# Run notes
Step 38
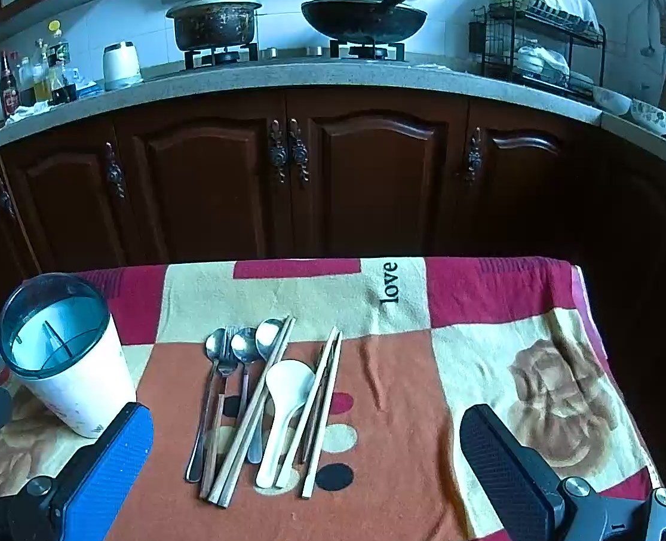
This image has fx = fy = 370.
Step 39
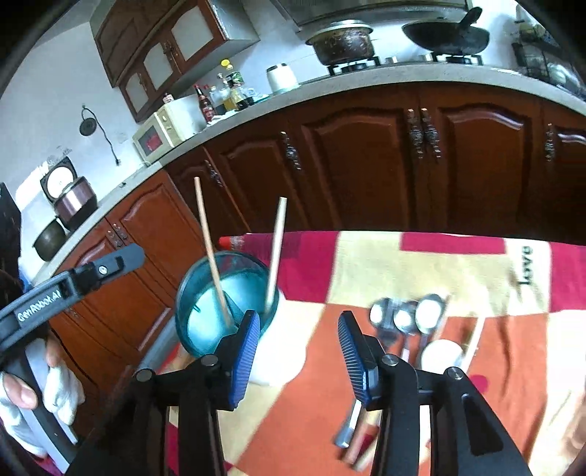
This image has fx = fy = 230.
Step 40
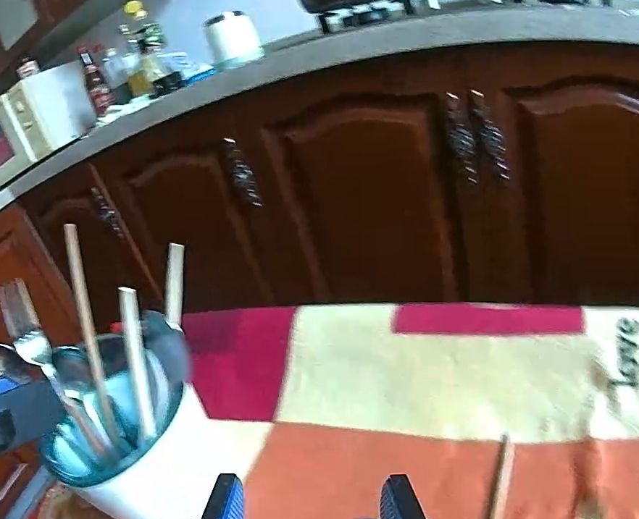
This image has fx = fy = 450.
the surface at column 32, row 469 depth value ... 37.3 inches
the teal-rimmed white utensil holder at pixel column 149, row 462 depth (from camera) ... 8.9 inches
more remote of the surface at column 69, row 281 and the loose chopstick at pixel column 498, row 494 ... The surface at column 69, row 281
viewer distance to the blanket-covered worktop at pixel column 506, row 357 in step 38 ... 15.8 inches
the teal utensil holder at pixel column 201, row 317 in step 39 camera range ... 9.5 inches
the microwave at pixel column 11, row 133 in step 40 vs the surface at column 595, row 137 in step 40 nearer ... The surface at column 595, row 137 in step 40
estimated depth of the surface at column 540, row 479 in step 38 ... 2.6 inches
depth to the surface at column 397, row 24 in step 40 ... 22.5 inches
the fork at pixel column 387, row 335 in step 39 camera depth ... 9.8 inches
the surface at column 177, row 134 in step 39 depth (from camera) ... 40.1 inches
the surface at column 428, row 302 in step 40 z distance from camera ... 32.3 inches
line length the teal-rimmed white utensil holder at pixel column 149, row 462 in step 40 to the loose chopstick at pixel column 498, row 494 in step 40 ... 9.0 inches
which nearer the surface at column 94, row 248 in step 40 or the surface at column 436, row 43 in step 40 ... The surface at column 436, row 43 in step 40
